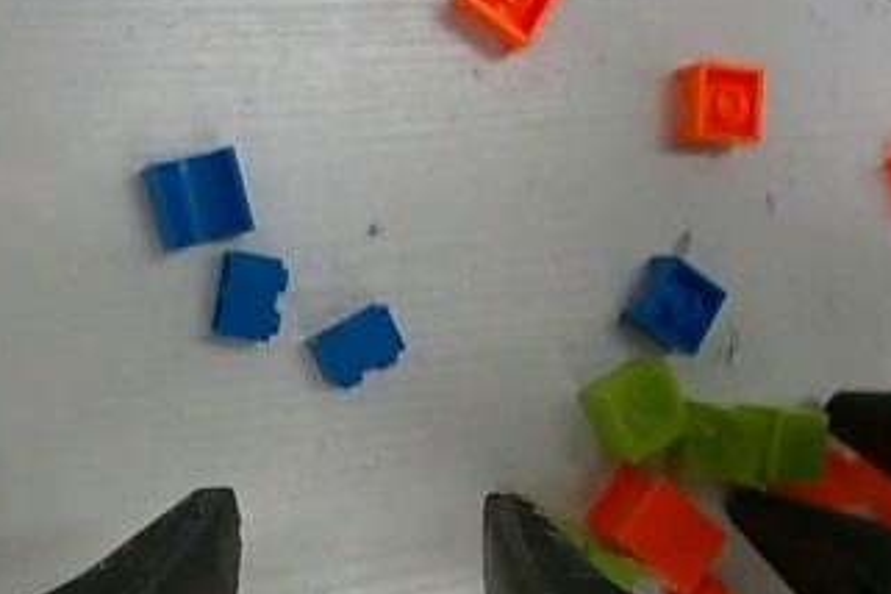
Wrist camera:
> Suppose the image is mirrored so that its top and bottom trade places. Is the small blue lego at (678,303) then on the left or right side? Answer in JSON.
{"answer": "right"}
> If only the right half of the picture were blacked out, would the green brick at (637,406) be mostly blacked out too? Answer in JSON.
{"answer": "yes"}
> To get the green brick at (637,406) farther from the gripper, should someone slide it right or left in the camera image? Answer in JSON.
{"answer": "right"}
